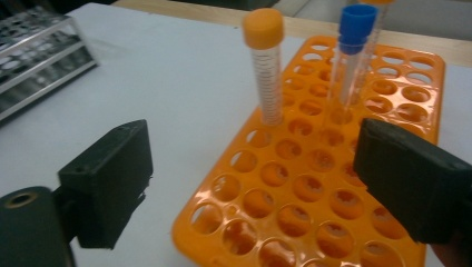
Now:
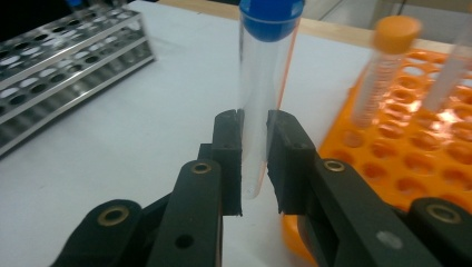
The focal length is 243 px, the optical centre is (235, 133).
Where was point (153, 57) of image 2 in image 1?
[94, 62]
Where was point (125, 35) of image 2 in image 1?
[61, 40]
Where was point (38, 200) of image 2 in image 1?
out of view
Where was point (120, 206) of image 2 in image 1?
on the gripper
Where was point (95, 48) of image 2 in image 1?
[26, 56]
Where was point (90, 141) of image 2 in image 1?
[19, 155]
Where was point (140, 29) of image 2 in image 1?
[77, 34]
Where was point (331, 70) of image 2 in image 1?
hidden
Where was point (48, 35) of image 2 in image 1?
out of view
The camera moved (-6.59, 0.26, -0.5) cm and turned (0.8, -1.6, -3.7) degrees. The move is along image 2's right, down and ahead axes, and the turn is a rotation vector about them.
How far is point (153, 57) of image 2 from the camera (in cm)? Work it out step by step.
Same point in image 1: (94, 62)
Lens distortion: small
Corrected for the turn = (94, 62) rotated by (-0.8, 1.6, 3.7) degrees = (108, 58)
Shift in x = 108 - 153 = -45 px
Pixels from centre = 108 - 235 = -127 px
Depth = (focal length * move right - pixels from centre * move ahead) / shift = (243 * (-6.59) - (-127) * (-0.5)) / (-45) = (-1601.37 - 63.5) / (-45) = -1664.87 / (-45) = 37.0 cm
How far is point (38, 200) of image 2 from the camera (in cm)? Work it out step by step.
Same point in image 1: out of view, so can't triangulate
Estimated depth ~ 22.9 cm
